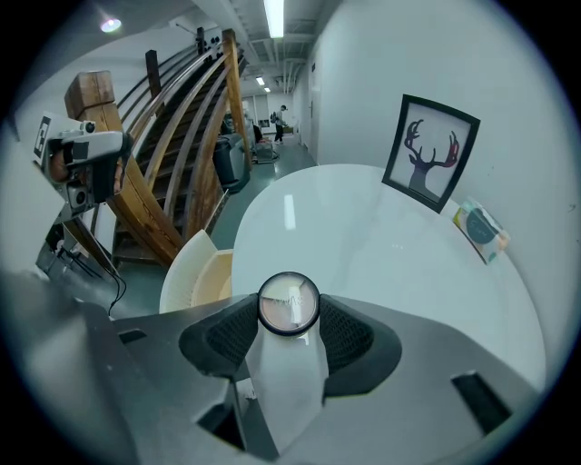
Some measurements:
What is the depth value of the spot at pixel [280, 160]?
2.70m

Measured from the camera, is the spot at pixel [310, 121] farther than the spot at pixel [256, 186]? (yes/no)
yes

In terms of depth, which comes first from the camera: the spot at pixel [315, 141] or the spot at pixel [283, 225]?
the spot at pixel [283, 225]

From the camera's point of view, is the spot at pixel [197, 182] more than 2.5m away? (yes/no)
no

The spot at pixel [206, 230] — depth?
1.16m

Let me check the distance from the spot at pixel [206, 230] to the spot at pixel [315, 141].
2.29m

